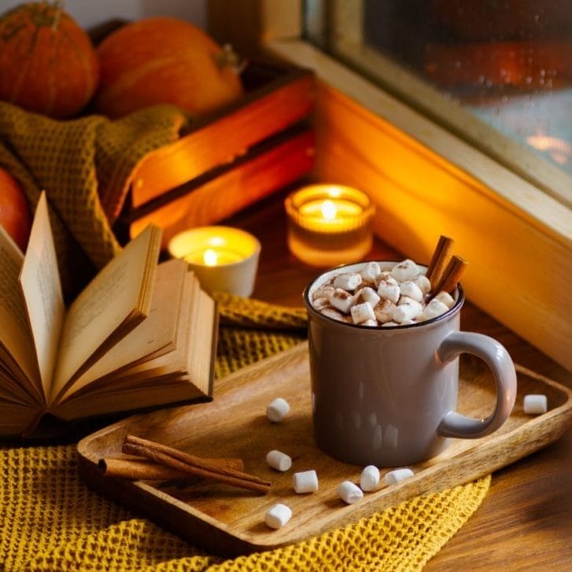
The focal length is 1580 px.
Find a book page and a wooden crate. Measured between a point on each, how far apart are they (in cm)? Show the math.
Book page: at (43, 293), depth ~ 99.0 cm
Wooden crate: at (228, 156), depth ~ 117.6 cm
Gap in the image plane ~ 14.9 cm
Depth gap = 117.6 - 99.0 = 18.6 cm
Total distance = sqrt(gap in the image plane**2 + depth gap**2) = sqrt(14.9**2 + 18.6**2) = 23.8 cm
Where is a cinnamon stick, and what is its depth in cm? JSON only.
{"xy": [193, 463], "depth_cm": 90.4}
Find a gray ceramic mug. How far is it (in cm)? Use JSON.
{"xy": [396, 385], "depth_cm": 89.3}
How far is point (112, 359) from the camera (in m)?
0.943
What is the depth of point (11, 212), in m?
1.080
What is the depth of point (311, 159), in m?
1.285
